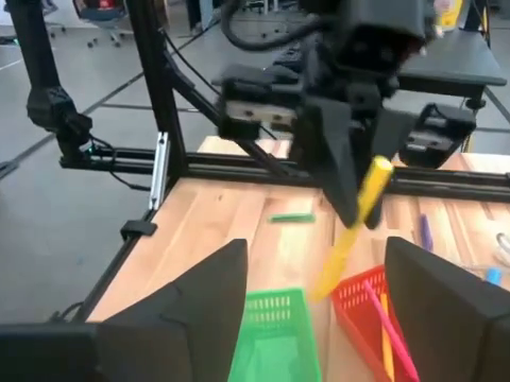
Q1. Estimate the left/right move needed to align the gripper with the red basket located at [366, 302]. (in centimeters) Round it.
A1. 10 right

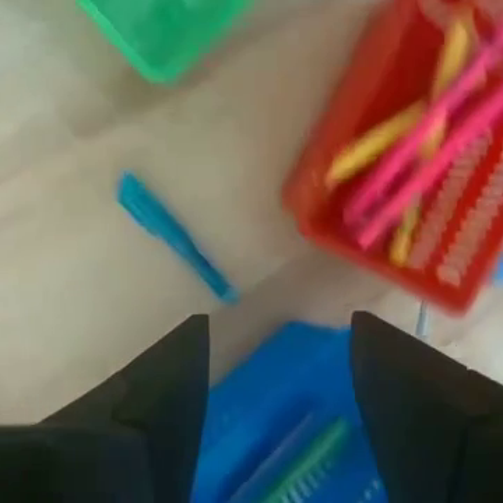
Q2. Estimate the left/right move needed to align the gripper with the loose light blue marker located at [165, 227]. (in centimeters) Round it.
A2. 5 left

